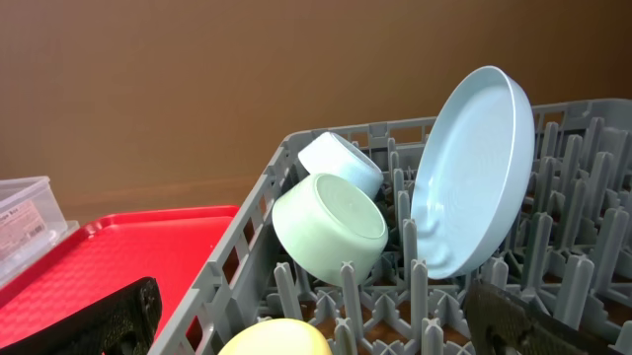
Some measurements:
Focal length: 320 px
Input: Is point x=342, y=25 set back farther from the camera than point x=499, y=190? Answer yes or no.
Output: yes
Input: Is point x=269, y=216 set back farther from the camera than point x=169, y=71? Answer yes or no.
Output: no
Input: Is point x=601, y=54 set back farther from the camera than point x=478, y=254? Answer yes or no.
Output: yes
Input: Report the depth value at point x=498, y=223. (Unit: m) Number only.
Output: 0.209
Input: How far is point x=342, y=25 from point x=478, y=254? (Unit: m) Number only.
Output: 0.436
